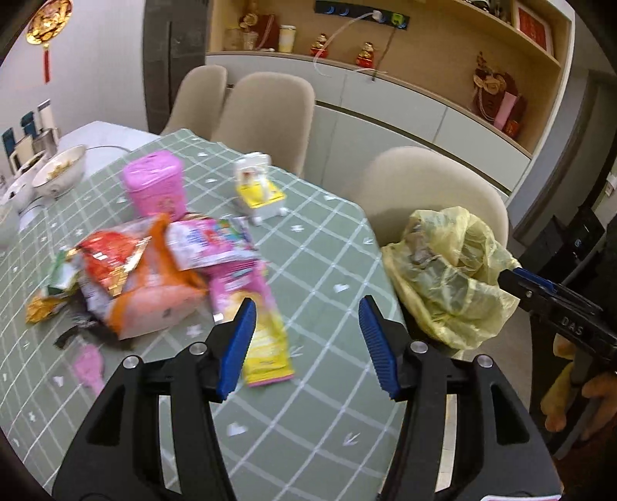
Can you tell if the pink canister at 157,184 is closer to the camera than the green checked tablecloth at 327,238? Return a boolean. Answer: true
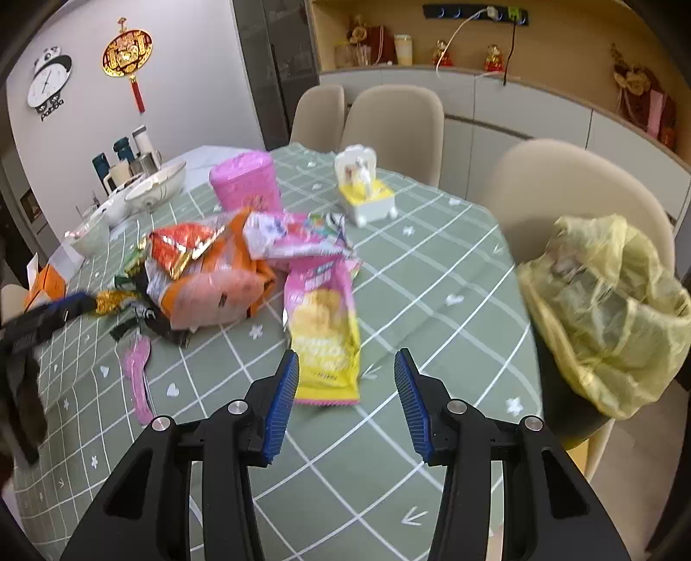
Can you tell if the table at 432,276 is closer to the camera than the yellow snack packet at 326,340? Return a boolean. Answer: false
